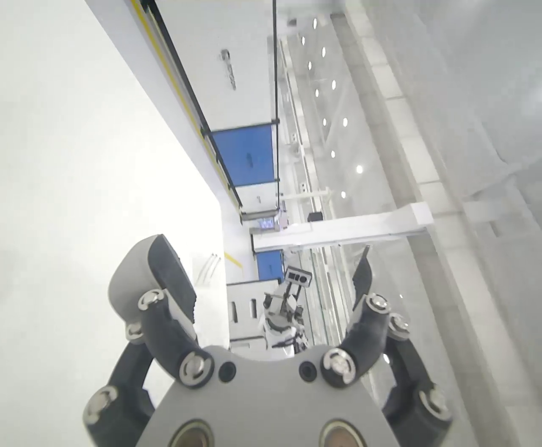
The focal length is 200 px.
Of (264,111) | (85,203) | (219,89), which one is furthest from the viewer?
(264,111)

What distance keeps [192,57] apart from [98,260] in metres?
2.187

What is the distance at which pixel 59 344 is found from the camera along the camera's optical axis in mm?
182

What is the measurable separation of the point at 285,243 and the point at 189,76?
282.9 centimetres

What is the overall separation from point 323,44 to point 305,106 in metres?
1.347

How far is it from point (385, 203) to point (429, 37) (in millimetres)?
2403

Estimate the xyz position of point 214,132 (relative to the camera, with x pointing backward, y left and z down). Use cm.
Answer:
(-243.3, 64.2, -128.7)

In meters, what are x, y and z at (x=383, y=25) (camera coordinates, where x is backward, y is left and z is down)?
(-3.146, -2.046, -3.640)

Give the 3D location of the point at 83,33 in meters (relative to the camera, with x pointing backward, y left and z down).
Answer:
(-0.237, 0.245, -0.273)

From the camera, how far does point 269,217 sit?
457.7cm

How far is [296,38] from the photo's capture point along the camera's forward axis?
525.6 centimetres

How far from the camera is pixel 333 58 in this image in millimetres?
4331

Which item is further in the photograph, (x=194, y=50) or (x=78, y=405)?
(x=194, y=50)

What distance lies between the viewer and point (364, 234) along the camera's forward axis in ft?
10.585

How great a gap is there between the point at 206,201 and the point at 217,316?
394 millimetres

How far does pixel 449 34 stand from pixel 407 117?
1.034 meters

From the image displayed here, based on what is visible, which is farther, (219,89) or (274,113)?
(274,113)

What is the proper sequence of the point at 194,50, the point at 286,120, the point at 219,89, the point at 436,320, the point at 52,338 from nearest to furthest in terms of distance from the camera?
1. the point at 52,338
2. the point at 194,50
3. the point at 219,89
4. the point at 436,320
5. the point at 286,120

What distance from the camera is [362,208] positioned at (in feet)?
13.641

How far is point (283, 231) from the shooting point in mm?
3874

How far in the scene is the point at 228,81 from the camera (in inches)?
74.70

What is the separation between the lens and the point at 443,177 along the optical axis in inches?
106.66
